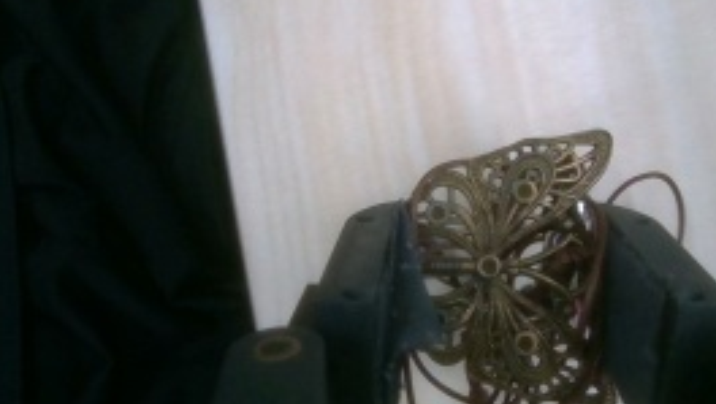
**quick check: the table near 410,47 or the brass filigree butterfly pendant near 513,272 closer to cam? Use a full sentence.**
Of the brass filigree butterfly pendant near 513,272 and the table near 410,47, the one nearer the lens is the brass filigree butterfly pendant.

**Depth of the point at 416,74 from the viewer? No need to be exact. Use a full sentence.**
The point at 416,74 appears at a camera distance of 148mm.

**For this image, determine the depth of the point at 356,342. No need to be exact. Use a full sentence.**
The camera is separated from the point at 356,342 by 75mm.

